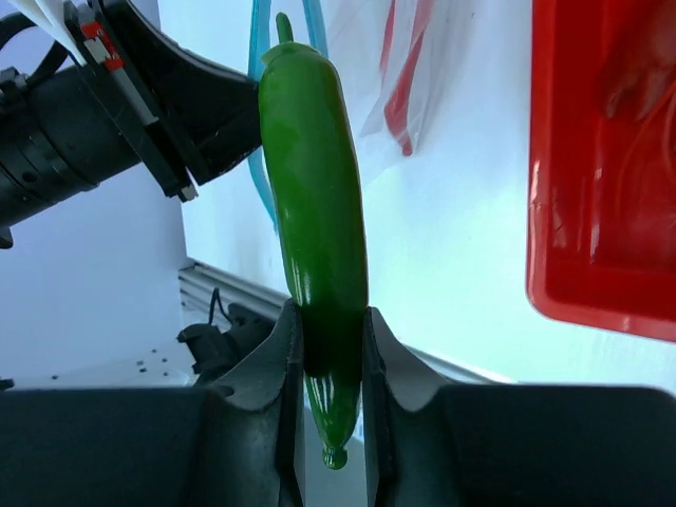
Which one is more distant from the lens: the spot at pixel (378, 207) or the spot at pixel (590, 125)?
Answer: I think the spot at pixel (378, 207).
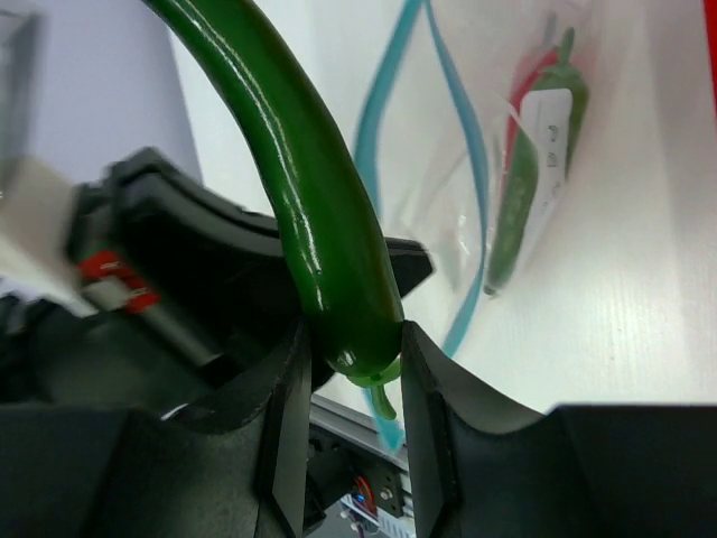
Which one is more distant from the lens: the spot at pixel (241, 391) or the spot at pixel (52, 231)?
Answer: I think the spot at pixel (52, 231).
